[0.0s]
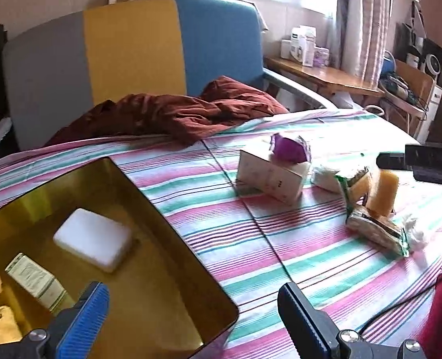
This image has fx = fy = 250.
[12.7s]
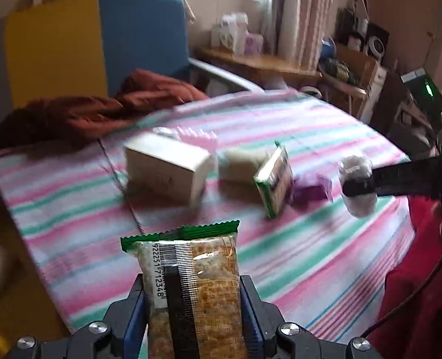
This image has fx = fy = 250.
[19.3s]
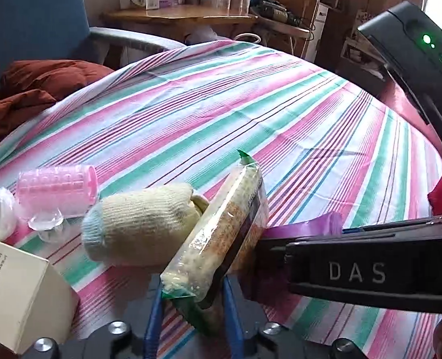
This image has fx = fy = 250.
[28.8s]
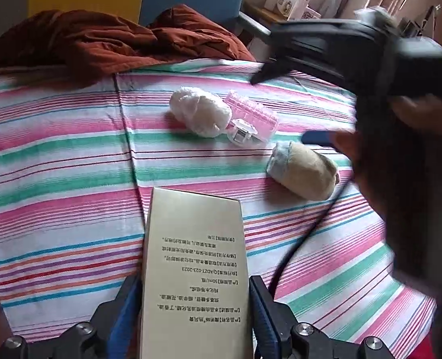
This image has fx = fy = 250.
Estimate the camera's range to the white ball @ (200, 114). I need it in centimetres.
23.6 cm from the camera.
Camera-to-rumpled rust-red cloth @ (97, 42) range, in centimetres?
Close to 23.7 cm.
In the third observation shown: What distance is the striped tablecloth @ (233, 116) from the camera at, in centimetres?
Approximately 29.9 cm.
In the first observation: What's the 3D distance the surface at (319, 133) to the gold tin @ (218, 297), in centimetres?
About 48.7 cm.
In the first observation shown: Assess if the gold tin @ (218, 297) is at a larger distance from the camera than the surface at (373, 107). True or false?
False.
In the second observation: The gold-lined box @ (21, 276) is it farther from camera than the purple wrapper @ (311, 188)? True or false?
False.
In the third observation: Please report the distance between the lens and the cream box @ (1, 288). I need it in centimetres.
The depth is 7.4 cm.
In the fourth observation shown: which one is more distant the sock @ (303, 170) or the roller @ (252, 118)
The roller is farther.
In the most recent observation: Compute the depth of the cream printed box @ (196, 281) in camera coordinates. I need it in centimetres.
Close to 9.8 cm.
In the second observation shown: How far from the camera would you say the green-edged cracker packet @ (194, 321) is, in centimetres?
The camera is 8.6 cm from the green-edged cracker packet @ (194, 321).
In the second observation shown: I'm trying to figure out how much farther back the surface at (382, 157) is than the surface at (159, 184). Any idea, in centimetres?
My estimate is 24.5 cm.
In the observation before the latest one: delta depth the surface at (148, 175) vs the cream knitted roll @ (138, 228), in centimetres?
Looks like 8.6 cm.
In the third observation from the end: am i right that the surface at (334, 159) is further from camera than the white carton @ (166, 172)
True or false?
True.
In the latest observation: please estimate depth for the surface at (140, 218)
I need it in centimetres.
Somewhere near 16.9 cm.
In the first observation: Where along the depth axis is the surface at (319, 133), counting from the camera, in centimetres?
55.5 cm from the camera.
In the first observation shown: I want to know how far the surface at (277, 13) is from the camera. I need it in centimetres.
123.3 cm, roughly.
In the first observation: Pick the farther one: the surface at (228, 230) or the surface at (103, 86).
I think the surface at (103, 86).
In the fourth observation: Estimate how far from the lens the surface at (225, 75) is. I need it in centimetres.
That's 36.4 cm.
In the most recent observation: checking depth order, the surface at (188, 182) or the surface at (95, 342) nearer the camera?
The surface at (95, 342), by the look of it.
